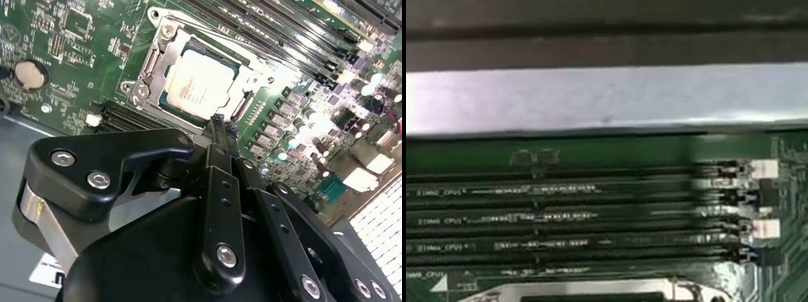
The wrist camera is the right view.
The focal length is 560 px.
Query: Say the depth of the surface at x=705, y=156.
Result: Roughly 21.4 centimeters.
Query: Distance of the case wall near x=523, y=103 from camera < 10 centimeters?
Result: Yep.
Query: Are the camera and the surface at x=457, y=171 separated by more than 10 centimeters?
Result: Yep.
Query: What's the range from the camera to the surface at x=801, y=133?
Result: Roughly 22.3 centimeters.
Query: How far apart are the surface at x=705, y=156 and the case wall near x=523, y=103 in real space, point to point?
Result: Roughly 16.2 centimeters.
